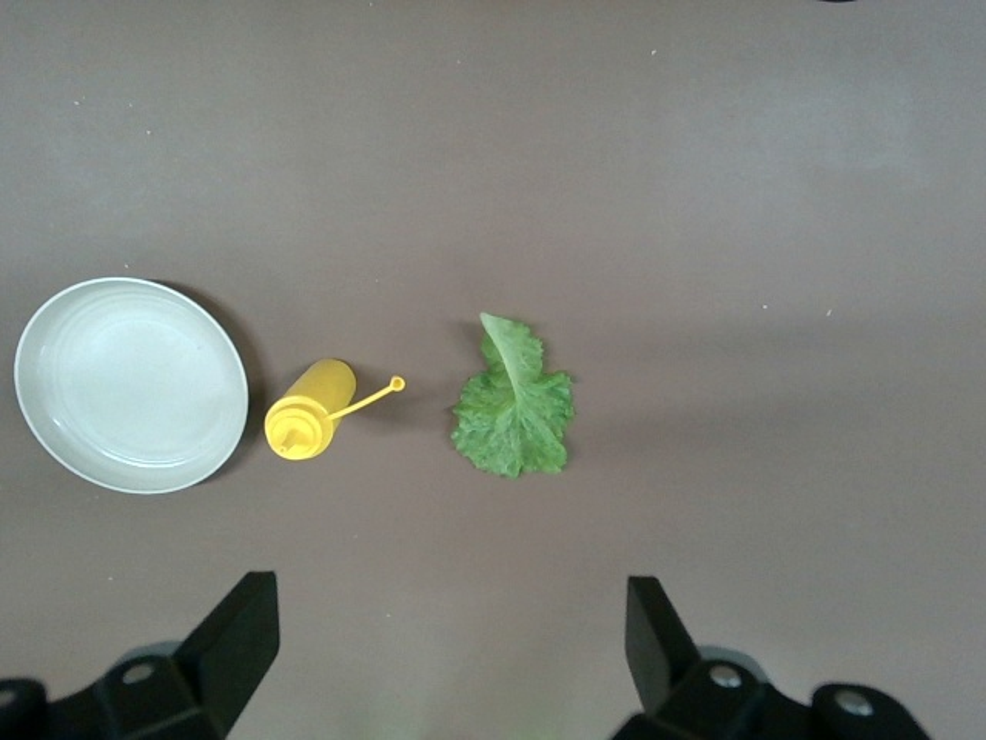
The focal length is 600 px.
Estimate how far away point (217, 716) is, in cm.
11.7
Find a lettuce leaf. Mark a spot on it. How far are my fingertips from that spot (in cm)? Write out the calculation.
Where the fingertips would meet: at (457, 589), depth ≈ 16.4 cm
Lettuce leaf: at (513, 404), depth ≈ 54.8 cm
Forward = object depth − fingertip depth = 54.8 − 16.4 = 38.4 cm
Right of the fingertips ≈ 2.6 cm
Down from the fingertips ≈ -3.0 cm
Straight-line distance = √(forward² + right² + down²) = √(38.4² + 2.6² + (-3.0)²) = 38.6 cm
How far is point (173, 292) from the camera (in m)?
0.505
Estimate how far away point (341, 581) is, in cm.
60.5
